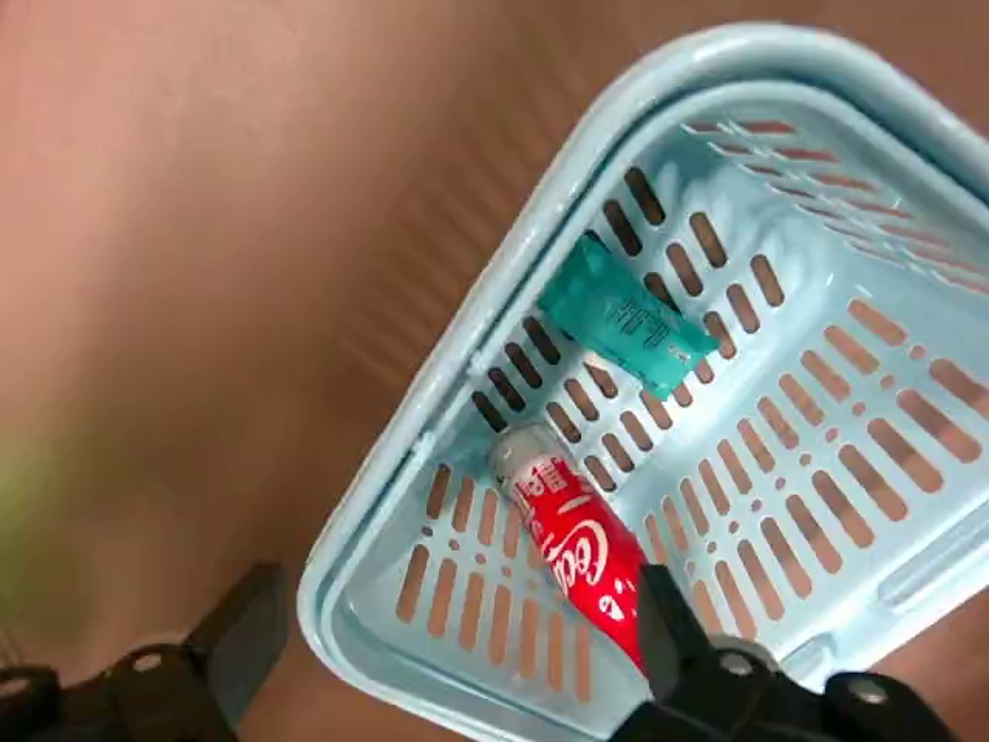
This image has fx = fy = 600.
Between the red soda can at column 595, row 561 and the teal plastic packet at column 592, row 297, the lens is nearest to the red soda can.
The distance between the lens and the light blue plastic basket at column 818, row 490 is 34.1 centimetres.
